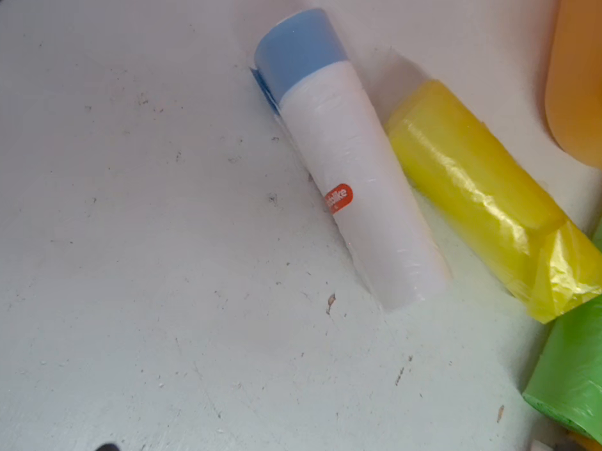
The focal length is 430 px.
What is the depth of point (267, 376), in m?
0.23
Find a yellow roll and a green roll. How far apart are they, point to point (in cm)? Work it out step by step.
Yellow roll: pixel (503, 212), depth ≈ 22.0 cm
Green roll: pixel (575, 386), depth ≈ 23.1 cm
Difference in the image plane ≈ 9.7 cm
Depth difference = 23.1 - 22.0 = 1.1 cm
Straight-line distance = √(difference in the image plane² + depth difference²) = √(9.7² + 1.1²) = 9.8 cm
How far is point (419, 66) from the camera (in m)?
0.27
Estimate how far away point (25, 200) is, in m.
0.21
